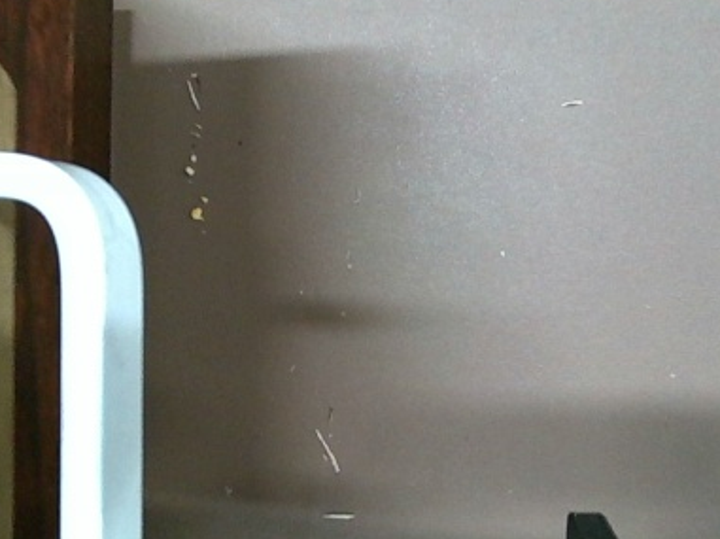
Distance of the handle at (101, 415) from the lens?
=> The camera is 11.6cm from the handle at (101, 415).
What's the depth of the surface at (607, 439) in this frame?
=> Looks like 24.3cm.
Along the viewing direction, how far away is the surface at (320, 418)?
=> 27.0cm or so.
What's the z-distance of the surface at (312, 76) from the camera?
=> 26.5cm or so.
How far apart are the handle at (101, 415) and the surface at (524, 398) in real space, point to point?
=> That's roughly 16.6cm.
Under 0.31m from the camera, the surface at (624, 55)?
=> yes
